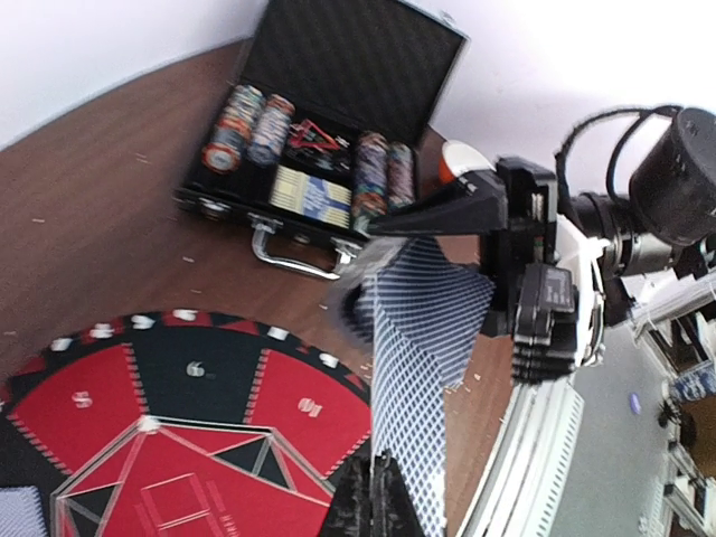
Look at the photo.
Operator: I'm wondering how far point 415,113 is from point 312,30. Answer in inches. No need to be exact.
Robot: roughly 8 inches
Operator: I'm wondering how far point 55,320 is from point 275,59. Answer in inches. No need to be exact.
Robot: roughly 17 inches
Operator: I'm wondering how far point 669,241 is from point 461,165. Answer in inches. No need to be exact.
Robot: roughly 18 inches
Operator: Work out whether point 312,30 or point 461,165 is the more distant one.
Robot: point 461,165
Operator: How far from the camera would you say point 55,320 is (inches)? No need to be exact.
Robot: roughly 10 inches
